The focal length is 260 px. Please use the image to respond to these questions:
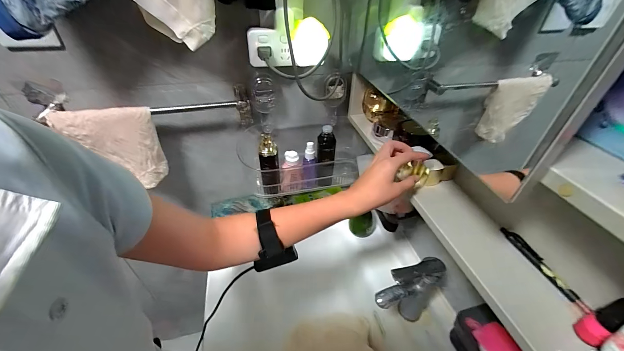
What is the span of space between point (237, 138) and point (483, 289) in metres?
0.558

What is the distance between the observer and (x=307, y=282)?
0.765 metres

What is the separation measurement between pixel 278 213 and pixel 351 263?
0.427 m

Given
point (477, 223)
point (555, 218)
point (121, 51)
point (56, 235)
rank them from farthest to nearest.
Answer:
point (121, 51) > point (477, 223) > point (555, 218) > point (56, 235)

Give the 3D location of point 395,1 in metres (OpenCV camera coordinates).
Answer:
(0.178, -0.370, 0.562)

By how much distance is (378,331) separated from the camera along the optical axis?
0.587 metres

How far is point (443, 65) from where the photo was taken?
0.695 meters

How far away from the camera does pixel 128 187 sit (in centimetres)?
25.0

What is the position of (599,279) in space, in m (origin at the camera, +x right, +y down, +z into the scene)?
(0.327, 0.118, 0.301)

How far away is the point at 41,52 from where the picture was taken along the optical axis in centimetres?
46.5

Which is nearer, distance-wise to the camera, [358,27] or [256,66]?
[256,66]

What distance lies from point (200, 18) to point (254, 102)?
21.1cm

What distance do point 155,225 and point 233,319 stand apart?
420 millimetres

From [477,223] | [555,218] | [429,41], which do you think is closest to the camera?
[555,218]

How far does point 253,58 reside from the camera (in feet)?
1.700

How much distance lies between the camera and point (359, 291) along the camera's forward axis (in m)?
0.664

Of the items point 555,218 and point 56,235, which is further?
point 555,218

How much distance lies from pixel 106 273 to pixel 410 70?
638 mm

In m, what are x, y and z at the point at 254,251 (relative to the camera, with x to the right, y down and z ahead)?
(-0.081, 0.107, 0.372)

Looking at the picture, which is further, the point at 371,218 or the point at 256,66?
the point at 371,218

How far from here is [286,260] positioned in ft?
1.423

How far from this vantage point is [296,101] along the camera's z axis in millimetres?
642

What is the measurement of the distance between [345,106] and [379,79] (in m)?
0.107
